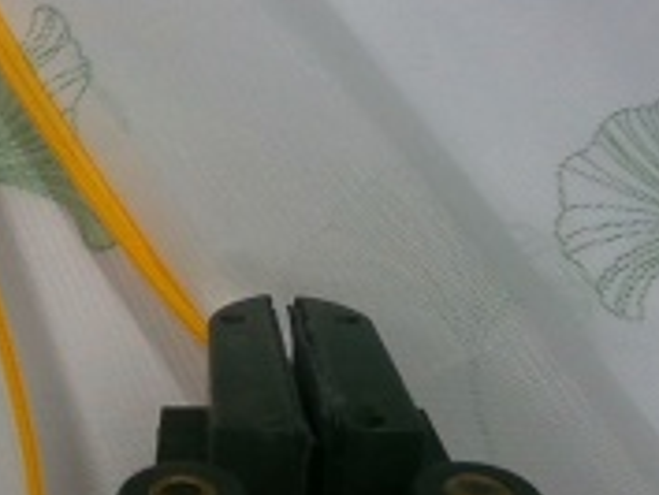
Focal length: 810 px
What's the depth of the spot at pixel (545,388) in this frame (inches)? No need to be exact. 5 in
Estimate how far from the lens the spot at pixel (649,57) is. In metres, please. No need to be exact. 0.17 m
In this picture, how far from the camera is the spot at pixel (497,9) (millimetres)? 170 mm
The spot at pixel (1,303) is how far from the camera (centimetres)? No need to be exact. 12 cm
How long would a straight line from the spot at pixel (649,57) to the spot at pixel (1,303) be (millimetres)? 129 mm
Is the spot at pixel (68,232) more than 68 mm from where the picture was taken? Yes
